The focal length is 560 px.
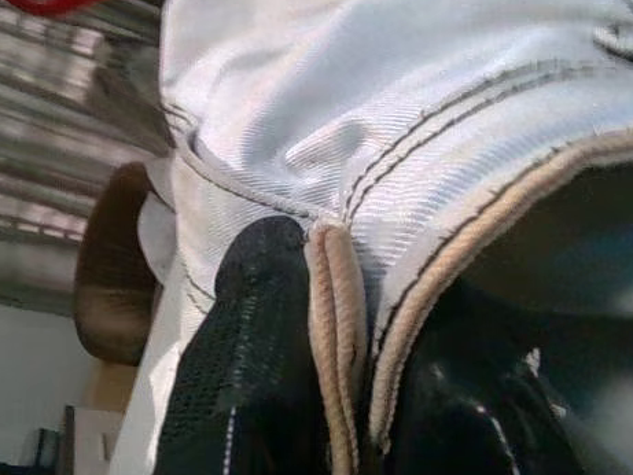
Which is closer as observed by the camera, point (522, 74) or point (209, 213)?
point (522, 74)

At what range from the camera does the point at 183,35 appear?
190 mm

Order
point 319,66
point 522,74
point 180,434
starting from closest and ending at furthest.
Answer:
1. point 180,434
2. point 522,74
3. point 319,66

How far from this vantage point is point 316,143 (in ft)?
0.351

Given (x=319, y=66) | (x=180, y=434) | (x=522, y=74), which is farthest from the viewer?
(x=319, y=66)

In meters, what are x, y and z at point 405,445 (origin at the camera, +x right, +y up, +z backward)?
(0.009, -0.022, -0.061)

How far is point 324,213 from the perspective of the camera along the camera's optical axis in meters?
0.098

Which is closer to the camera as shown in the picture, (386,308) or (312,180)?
(386,308)

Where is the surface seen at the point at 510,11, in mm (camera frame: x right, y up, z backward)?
(35, 40, -99)

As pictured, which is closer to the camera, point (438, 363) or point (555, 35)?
point (438, 363)

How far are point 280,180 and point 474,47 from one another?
44mm

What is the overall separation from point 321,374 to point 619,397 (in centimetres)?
4.6

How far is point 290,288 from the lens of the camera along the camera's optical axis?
0.070m

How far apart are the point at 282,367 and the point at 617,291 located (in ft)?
0.154

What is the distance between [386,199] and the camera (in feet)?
0.248

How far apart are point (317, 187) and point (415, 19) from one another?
39 millimetres

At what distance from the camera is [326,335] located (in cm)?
6.5

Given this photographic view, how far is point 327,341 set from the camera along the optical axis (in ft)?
0.211

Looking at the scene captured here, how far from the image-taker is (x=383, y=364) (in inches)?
2.50

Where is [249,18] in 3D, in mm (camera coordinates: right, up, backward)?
(-21, 68, -169)

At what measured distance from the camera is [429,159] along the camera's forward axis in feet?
0.244

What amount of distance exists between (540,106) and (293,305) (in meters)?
0.042

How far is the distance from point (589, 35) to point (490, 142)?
0.040 meters
